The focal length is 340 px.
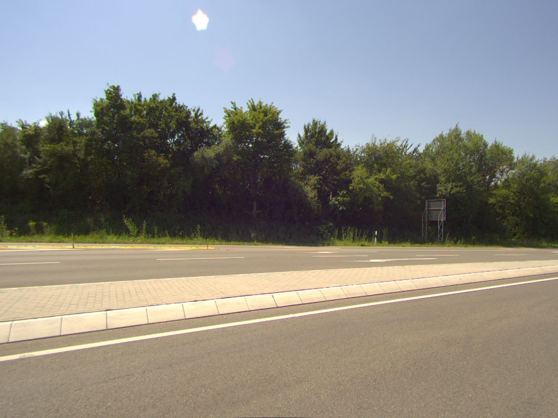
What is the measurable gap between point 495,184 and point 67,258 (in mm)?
41312

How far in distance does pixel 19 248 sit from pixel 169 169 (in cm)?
1437

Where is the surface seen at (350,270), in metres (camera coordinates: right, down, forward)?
(1.69, 1.39, 8.13)

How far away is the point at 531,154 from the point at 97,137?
47755 mm

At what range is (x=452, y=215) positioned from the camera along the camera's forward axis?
126 ft

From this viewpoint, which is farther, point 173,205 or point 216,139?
point 216,139

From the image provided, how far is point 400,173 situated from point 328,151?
794 centimetres

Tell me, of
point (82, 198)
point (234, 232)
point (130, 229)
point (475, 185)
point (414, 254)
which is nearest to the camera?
point (414, 254)

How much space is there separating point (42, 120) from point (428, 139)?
38.8m

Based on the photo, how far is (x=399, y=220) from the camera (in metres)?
35.3

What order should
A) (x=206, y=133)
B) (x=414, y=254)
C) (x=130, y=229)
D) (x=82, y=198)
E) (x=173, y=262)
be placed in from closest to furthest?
(x=173, y=262) < (x=414, y=254) < (x=130, y=229) < (x=82, y=198) < (x=206, y=133)

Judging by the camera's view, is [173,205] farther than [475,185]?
No

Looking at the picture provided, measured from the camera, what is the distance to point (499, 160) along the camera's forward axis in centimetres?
3619

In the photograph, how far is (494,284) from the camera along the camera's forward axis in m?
7.69

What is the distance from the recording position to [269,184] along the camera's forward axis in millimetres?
29904

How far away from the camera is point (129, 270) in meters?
8.20

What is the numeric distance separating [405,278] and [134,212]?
22.8m

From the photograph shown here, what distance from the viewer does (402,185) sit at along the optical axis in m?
32.1

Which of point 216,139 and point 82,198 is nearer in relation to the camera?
point 82,198

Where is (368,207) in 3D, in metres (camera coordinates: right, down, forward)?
(9.09, -0.10, 34.79)

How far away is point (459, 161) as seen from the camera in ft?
113

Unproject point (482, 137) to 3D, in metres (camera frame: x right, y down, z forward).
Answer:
(21.59, -7.26, 36.61)

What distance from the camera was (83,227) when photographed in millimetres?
22714
